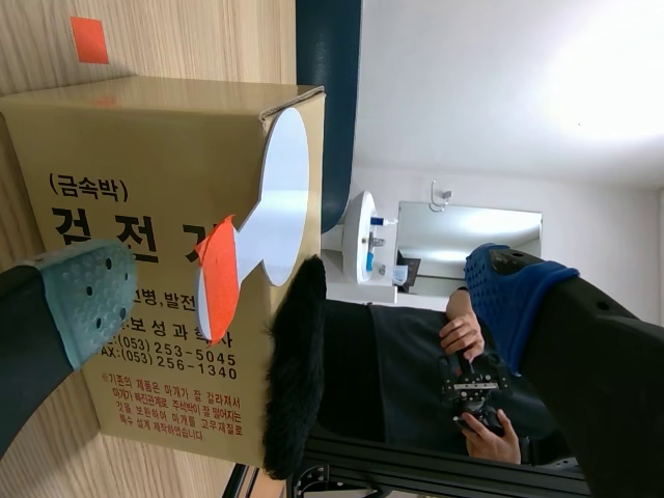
Q1. Of the two, pixel (x=133, y=351) and pixel (x=564, y=419), which one is farther back? Reply in plain English.
A1. My answer is pixel (x=133, y=351).

Q2. Depth to pixel (x=601, y=106), please. Answer in mm. Reply in plain English.
A2. The camera is 1784 millimetres from pixel (x=601, y=106).

Q3. is pixel (x=561, y=297) behind pixel (x=467, y=44) depth-wise
A3. No

Q4. What distance separates pixel (x=367, y=398) from the camera in mm? Reply in plain English.
A4. I'd say 1039 millimetres.

Q5. Measure pixel (x=493, y=271) to pixel (x=133, y=351), straight line. Answer in mm. Reply in plain English.
A5. The distance is about 165 millimetres.

